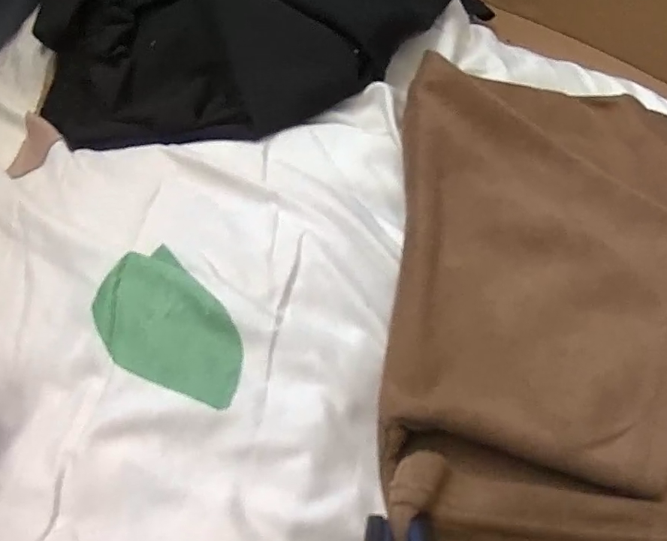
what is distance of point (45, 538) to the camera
14.6 cm

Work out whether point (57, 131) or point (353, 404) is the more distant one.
Point (57, 131)

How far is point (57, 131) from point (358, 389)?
21.7 cm

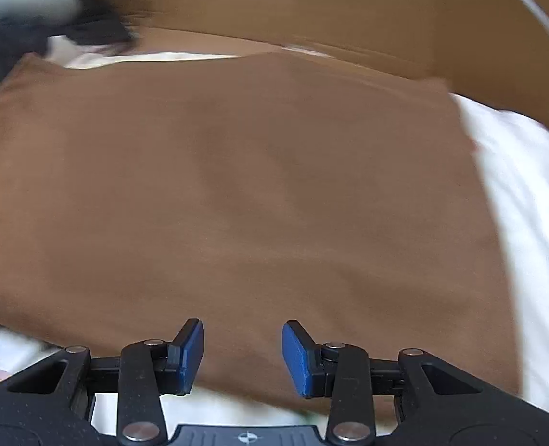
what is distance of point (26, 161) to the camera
28.1 cm

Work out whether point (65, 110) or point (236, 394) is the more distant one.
Point (65, 110)

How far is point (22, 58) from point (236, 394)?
51.0 cm

